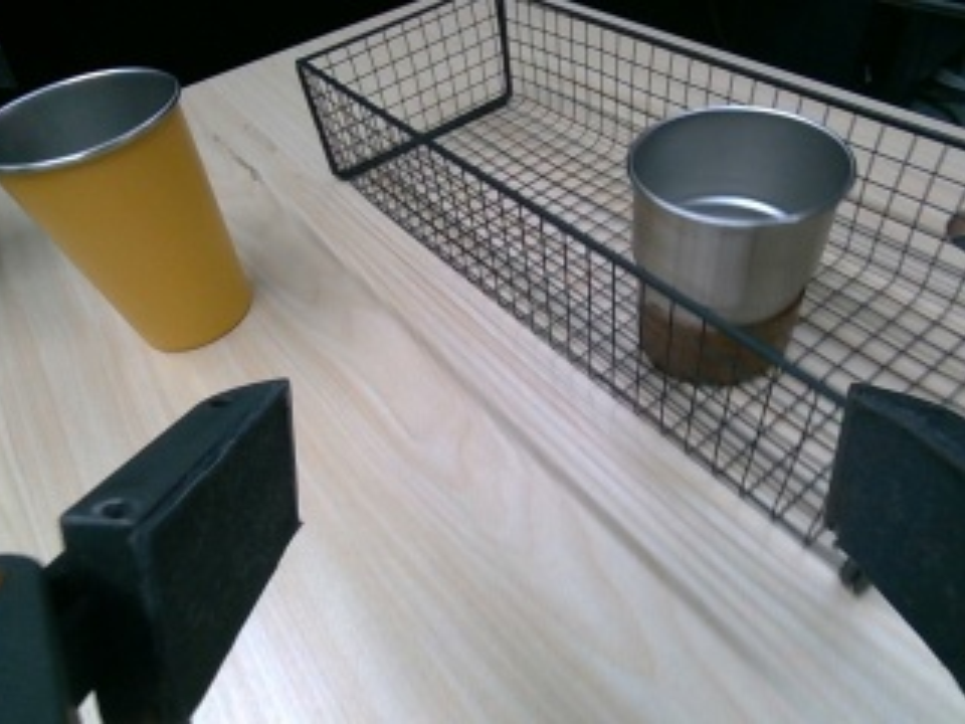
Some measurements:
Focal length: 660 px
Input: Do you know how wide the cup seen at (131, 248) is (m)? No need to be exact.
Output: 0.07 meters
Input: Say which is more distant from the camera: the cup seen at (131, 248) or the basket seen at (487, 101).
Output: the basket
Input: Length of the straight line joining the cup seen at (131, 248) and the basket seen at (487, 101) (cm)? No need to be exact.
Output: 28 centimeters
